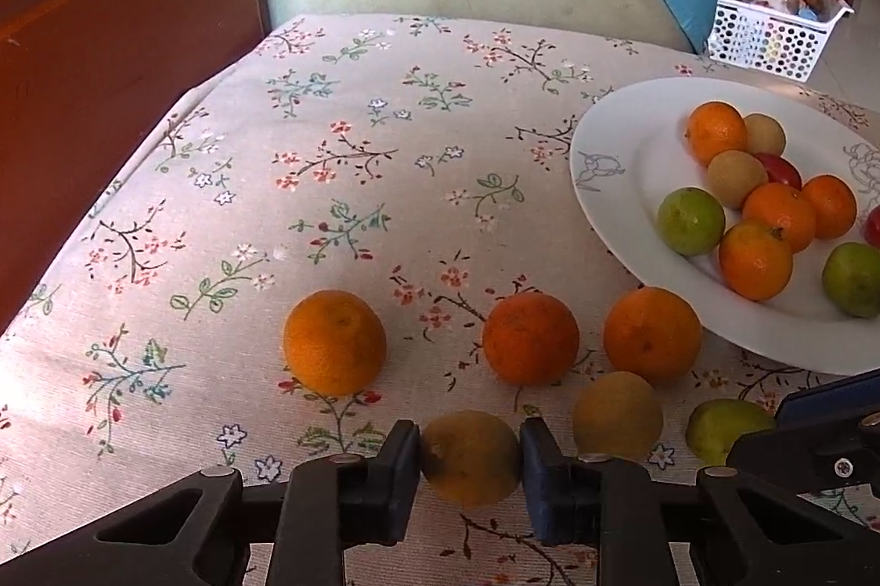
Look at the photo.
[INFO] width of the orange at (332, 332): 3.5 cm.
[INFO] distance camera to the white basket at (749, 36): 109.1 cm.
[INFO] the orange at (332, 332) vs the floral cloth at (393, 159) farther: The floral cloth.
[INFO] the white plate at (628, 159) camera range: 26.5 cm.
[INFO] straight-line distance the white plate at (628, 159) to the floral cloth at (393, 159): 11.3 cm.
